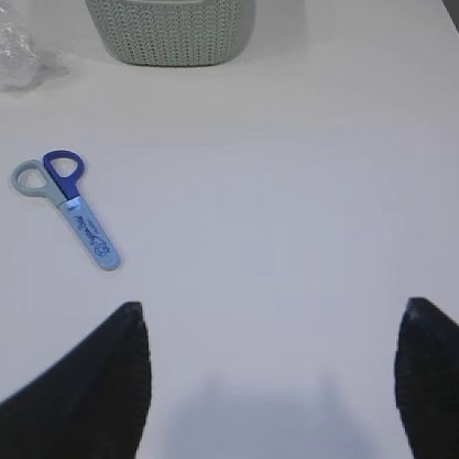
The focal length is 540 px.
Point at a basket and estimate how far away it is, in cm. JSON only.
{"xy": [160, 11], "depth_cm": 45.7}
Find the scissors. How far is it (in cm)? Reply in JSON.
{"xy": [59, 189], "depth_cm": 41.3}
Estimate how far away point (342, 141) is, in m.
0.47
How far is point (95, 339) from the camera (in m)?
0.10
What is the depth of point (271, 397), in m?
0.33
